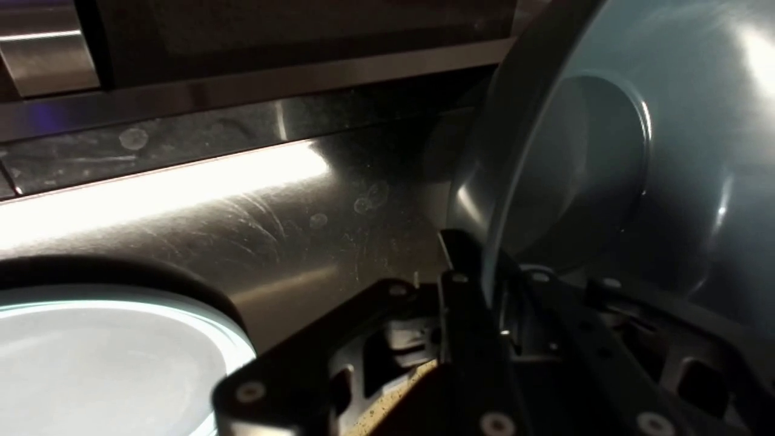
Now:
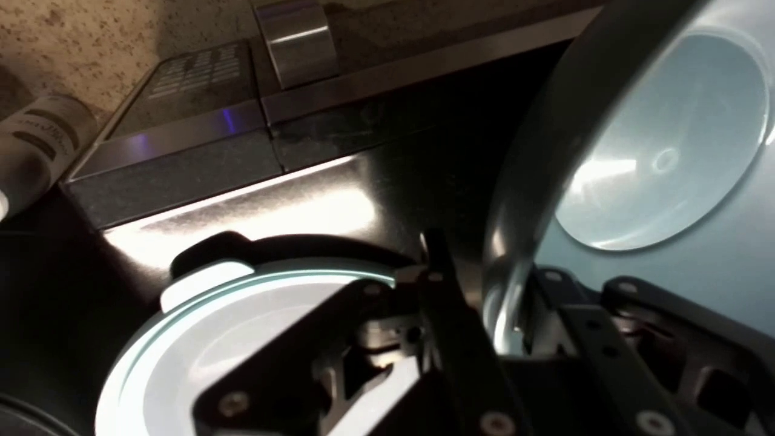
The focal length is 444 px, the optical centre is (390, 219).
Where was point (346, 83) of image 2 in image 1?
[103, 102]
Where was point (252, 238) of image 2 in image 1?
out of view
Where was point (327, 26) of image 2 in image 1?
[80, 31]
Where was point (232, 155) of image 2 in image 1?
out of view
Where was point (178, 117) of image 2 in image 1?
out of view
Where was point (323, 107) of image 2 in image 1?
[68, 129]
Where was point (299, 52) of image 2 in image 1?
[43, 59]
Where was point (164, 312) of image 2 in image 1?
out of view
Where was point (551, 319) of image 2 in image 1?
on the gripper
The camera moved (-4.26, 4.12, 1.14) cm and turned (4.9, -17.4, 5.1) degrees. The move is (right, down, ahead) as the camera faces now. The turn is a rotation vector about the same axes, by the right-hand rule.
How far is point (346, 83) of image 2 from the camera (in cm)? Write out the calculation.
In image 1: (103, 102)
Lens distortion: small
With the camera's turn undone = (103, 102) rotated by (-4.9, 17.4, -5.1) degrees = (264, 171)
Shift in y = 171 - 83 = 88 px
Pixels from centre = 171 - 219 = -48 px
Depth = (focal length * move down - pixels from centre * move ahead) / shift = (444 * 4.12 - (-48) * 1.14) / 88 = (1829.28 - (-54.72)) / 88 = 1884 / 88 = 21.4 cm
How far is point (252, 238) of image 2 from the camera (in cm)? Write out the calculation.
In image 1: out of view, so can't triangulate
Depth ≈ 22.5 cm
